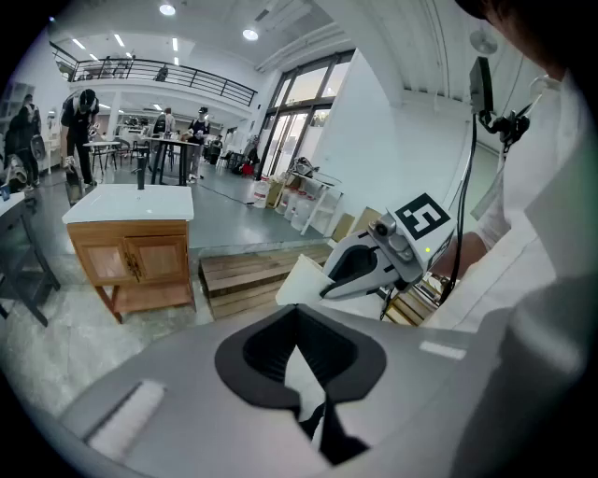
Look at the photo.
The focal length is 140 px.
Query: Let me know the depth of point (346, 175).
Result: The distance between the camera and point (346, 175) comes out to 214 cm.
Query: Estimate depth: point (270, 285).
Result: Point (270, 285) appears at a camera distance of 123 cm.
Query: Need to know if point (220, 300) is further from the camera than point (397, 268). True or false?
Result: true
Query: Can you tell how far point (373, 153) is from the camera?
Result: Point (373, 153) appears at a camera distance of 180 cm.
Query: Report the depth value at point (217, 148).
Result: The distance between the lens and point (217, 148) is 443 cm.
Query: Distance from point (270, 285) to point (397, 268)?
Result: The distance from point (397, 268) to point (270, 285) is 122 cm.
Query: Could you estimate how far point (269, 219) is from the camera?
Result: The image puts point (269, 219) at a depth of 202 cm.
